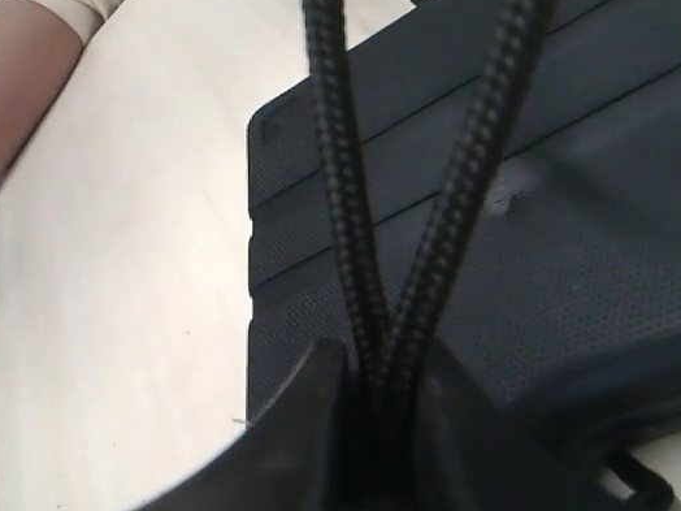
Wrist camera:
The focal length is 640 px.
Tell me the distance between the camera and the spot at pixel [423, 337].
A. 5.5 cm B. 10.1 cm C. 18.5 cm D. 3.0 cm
B. 10.1 cm

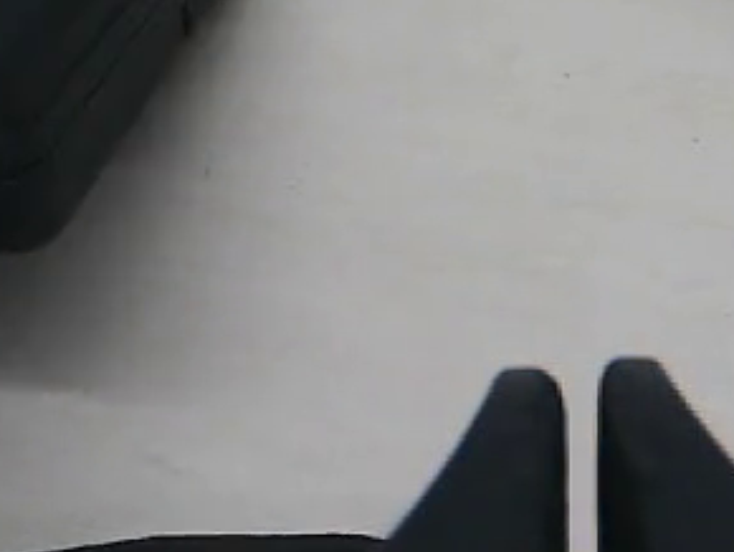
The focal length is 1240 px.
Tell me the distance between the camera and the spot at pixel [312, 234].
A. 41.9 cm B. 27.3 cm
A. 41.9 cm

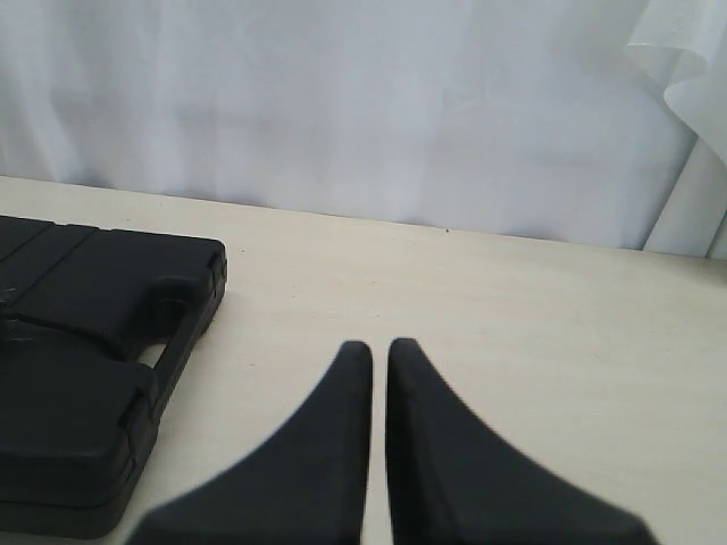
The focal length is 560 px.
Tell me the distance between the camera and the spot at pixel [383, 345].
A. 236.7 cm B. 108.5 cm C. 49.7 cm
C. 49.7 cm

